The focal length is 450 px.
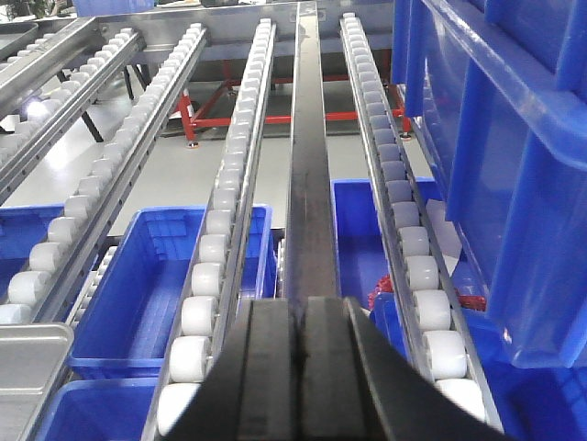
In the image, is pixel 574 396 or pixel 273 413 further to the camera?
pixel 574 396

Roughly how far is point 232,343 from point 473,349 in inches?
10.25

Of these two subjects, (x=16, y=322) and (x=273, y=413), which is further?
(x=16, y=322)

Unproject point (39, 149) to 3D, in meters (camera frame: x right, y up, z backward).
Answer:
(-0.318, 0.067, -0.575)

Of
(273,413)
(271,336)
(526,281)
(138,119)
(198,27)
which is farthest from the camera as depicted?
(198,27)

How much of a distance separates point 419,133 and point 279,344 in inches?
19.65

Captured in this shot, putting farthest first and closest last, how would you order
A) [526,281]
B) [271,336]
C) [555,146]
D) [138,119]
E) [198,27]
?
1. [198,27]
2. [138,119]
3. [526,281]
4. [555,146]
5. [271,336]

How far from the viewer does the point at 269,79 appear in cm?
74.9

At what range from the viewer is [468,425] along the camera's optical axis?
0.066 metres

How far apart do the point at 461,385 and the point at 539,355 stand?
6.0 cm

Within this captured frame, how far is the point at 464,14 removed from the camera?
31.1cm

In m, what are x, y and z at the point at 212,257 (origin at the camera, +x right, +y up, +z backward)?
(-0.071, -0.048, -0.395)

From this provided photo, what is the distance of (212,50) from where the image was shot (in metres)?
0.994

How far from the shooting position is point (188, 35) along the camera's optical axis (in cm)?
90.2

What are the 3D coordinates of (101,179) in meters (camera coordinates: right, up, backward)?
(-0.227, 0.027, -0.540)

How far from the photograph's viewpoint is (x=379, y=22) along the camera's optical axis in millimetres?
1010

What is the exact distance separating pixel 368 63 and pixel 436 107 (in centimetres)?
28.4

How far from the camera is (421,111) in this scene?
0.545 metres

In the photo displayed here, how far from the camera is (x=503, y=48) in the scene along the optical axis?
25.4cm

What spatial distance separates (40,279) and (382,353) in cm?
37.2

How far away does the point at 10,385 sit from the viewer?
300 mm

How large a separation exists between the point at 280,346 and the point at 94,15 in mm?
1105

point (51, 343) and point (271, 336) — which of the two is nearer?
point (271, 336)
